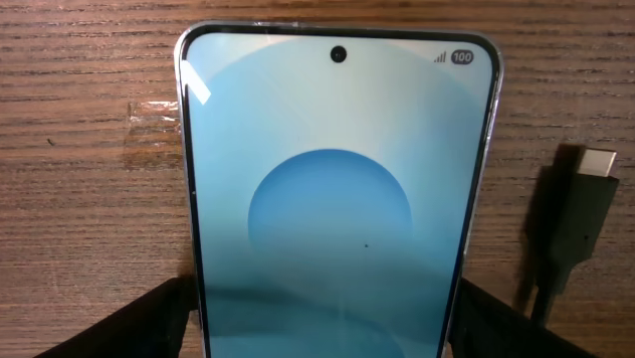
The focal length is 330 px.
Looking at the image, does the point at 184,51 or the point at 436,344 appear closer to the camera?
the point at 184,51

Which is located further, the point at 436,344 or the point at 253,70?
the point at 436,344

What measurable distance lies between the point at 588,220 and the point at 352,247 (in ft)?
0.198

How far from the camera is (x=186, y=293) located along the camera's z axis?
0.095 meters

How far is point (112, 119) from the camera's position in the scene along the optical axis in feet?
0.272

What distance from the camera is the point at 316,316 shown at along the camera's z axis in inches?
3.51

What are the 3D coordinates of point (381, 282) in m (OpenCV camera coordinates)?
(0.017, 0.027, 0.086)

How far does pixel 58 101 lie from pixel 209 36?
0.149 ft

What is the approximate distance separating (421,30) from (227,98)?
4.7 cm

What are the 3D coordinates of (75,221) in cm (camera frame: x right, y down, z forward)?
(-6.8, 1.2, 9.2)

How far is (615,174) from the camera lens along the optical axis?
0.283 feet

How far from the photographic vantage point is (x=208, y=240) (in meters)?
0.082

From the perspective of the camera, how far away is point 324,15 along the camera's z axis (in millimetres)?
75

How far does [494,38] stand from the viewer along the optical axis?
0.077 metres

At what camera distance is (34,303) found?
0.327 ft

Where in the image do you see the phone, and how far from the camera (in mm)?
[329,199], 78 mm

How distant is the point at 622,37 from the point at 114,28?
4.75 inches
